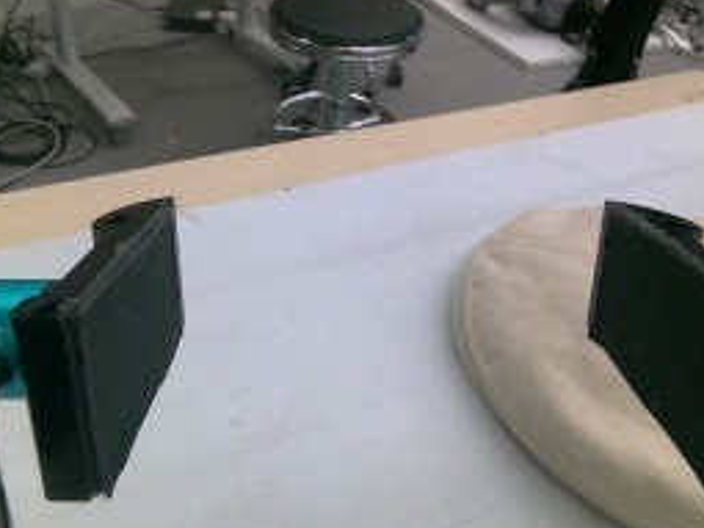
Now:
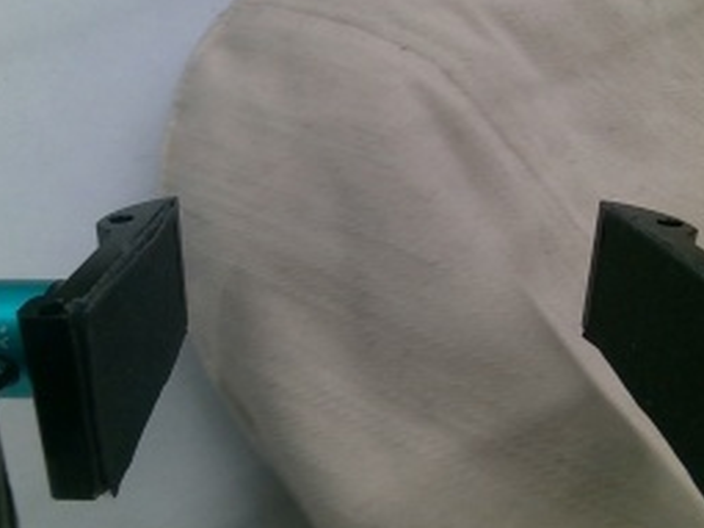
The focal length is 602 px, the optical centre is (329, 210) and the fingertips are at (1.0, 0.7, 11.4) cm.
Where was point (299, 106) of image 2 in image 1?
[541, 285]
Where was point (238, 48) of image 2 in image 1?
[501, 260]
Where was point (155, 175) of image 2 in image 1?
[452, 318]
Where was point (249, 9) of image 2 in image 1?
[500, 242]
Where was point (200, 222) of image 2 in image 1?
[498, 333]
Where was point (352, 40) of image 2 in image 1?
[560, 259]
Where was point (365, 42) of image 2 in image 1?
[567, 260]
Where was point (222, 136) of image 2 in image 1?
[504, 297]
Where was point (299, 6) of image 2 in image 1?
[528, 242]
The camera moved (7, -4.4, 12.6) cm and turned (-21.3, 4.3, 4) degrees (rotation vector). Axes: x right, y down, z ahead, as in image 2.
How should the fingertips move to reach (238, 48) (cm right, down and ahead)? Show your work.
Match in image 1: (501, 260)
Lens distortion: small
With the camera's turn undone = (501, 260) rotated by (21.3, -4.3, -4) degrees = (454, 21)
Shift in x = 454 - 238 = 216 px
Pixels from centre = 454 - 329 = 125 px
Depth = (focal length × move right - pixels from centre × move ahead) / shift = (602 × 7 - 125 × 12.6) / 216 = (4214 - 1575) / 216 = 2639 / 216 = 12.2 cm
Right of the camera = (x - centre x) × depth / focal length = (238 - 329) × 12.2 / 602 = -1.8 cm
Down from the camera = (y - centre y) × depth / focal length = (48 - 210) × 12.2 / 602 = -3.3 cm
Offset = (right, down, depth) - fingertips = (-1.8, -3.3, 12.2) - (1.0, 0.7, 11.4) = (-2.8, -4.0, 0.8) cm
If I closed now, would that point be between the fingertips? no
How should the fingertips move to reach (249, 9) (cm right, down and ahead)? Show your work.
Match in image 1: (500, 242)
Lens distortion: small
With the camera's turn undone = (500, 242) rotated by (21.3, -4.3, -4) degrees = (453, 2)
Shift in x = 453 - 249 = 204 px
Pixels from centre = 453 - 329 = 124 px
Depth = (focal length × move right - pixels from centre × move ahead) / shift = (602 × 7 - 124 × 12.6) / 204 = (4214 - 1562.4) / 204 = 2651.6 / 204 = 13.0 cm
Right of the camera = (x - centre x) × depth / focal length = (249 - 329) × 13.0 / 602 = -1.7 cm
Down from the camera = (y - centre y) × depth / focal length = (9 - 210) × 13.0 / 602 = -4.3 cm
Offset = (right, down, depth) - fingertips = (-1.7, -4.3, 13.0) - (1.0, 0.7, 11.4) = (-2.7, -5.0, 1.6) cm
If I closed now, would that point be between the fingertips? no
